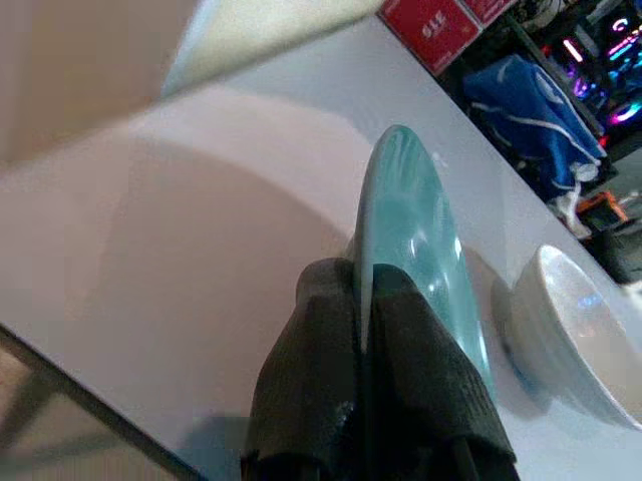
I'd like the distance from the camera to the spot at [249, 68].
About 29.8 cm.

The spot at [462, 356] — depth?
About 6.5 cm.

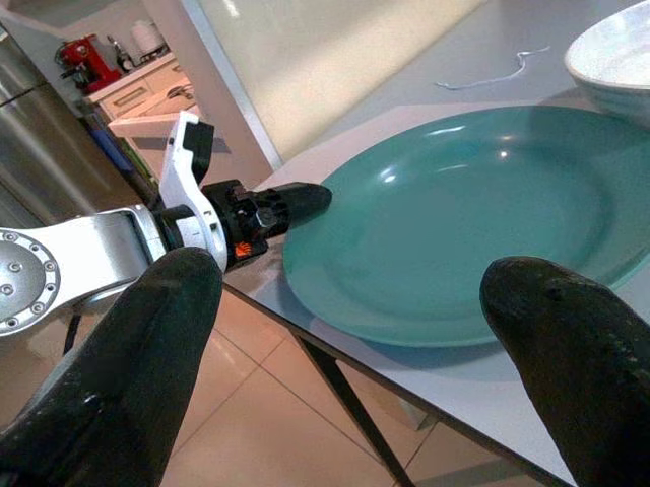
I'd like the distance from the camera to the spot at [92, 399].
About 5.5 cm.

The spot at [498, 81] — depth?
About 43.6 cm.

